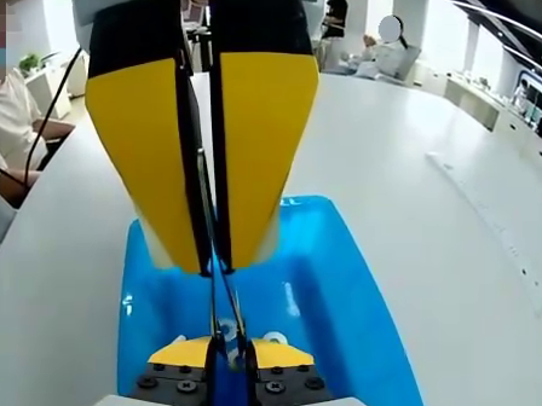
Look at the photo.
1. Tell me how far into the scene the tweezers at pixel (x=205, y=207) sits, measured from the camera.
2.1 inches.
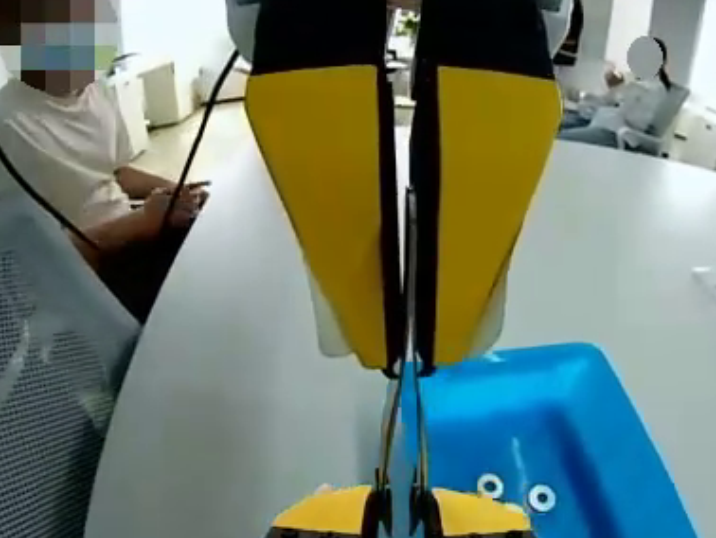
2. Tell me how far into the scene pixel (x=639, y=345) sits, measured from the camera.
10.5 inches.
